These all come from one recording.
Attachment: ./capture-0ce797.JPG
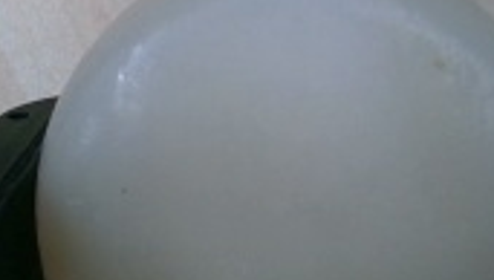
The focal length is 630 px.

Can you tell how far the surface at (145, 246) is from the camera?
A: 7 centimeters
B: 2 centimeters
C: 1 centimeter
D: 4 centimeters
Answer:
A
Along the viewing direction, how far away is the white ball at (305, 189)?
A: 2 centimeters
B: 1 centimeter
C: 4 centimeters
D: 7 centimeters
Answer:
D
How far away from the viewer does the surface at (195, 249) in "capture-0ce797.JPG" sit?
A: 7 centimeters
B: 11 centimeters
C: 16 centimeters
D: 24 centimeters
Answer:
A
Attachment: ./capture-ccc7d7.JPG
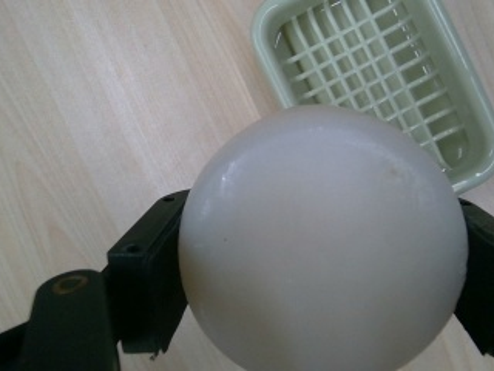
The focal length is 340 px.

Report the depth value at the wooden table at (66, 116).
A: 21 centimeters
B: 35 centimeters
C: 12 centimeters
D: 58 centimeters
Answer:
A
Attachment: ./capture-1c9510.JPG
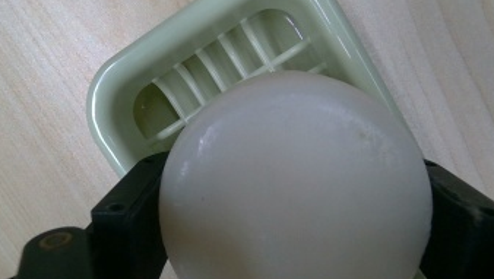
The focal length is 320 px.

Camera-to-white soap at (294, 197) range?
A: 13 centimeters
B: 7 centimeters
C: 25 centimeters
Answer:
B
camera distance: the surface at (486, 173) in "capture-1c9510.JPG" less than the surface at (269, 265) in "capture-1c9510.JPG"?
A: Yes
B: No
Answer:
B
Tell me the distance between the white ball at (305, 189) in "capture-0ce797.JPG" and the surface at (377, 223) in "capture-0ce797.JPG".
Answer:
1 centimeter
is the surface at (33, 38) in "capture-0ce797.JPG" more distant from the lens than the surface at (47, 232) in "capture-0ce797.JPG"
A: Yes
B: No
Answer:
A
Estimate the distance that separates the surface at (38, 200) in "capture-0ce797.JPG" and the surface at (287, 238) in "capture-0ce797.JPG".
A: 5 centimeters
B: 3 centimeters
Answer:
B
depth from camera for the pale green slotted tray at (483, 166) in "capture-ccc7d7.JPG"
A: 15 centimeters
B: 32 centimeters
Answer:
A
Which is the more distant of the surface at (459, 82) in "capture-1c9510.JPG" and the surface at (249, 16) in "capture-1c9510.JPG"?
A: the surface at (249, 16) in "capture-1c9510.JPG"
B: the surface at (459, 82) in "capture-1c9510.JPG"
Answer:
B
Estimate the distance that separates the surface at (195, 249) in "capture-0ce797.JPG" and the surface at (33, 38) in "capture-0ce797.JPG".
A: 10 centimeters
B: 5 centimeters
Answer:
A
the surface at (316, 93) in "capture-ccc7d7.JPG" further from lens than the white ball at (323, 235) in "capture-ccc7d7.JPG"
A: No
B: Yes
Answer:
B
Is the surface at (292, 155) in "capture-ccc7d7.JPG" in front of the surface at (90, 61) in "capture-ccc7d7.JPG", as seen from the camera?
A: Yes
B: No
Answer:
A
